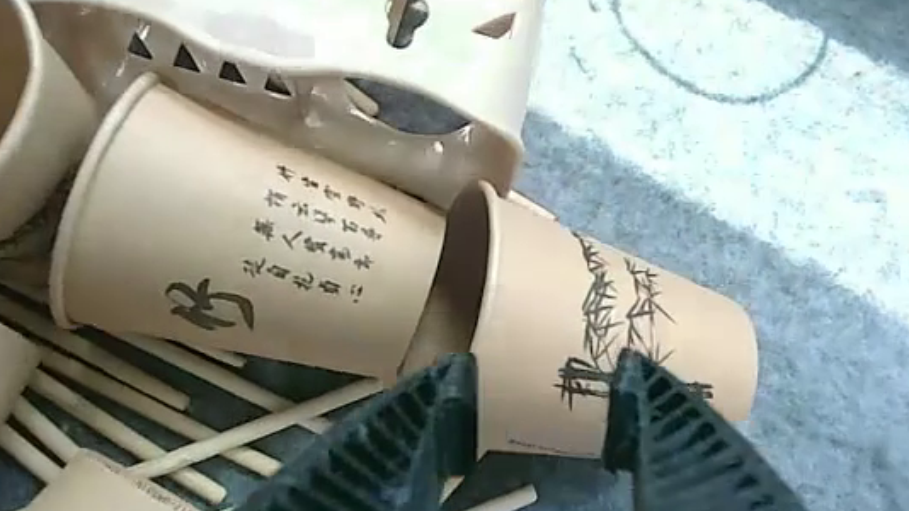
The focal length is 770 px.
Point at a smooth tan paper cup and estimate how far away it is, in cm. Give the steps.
Pixel: (208, 234)
Edges: (74, 187), (416, 323)
Apparent size = sqrt((416 - 74)^2 + (323 - 187)^2) = 368 px
Physical size ≈ 8.9 cm
Depth = focal length * physical size / apparent size = 770 * 8.9 / 368 = 18.6 cm
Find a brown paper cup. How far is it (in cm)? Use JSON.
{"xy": [0, 361], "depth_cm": 21.7}
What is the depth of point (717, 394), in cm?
20.6
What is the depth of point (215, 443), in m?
0.23
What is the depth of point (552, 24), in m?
0.30
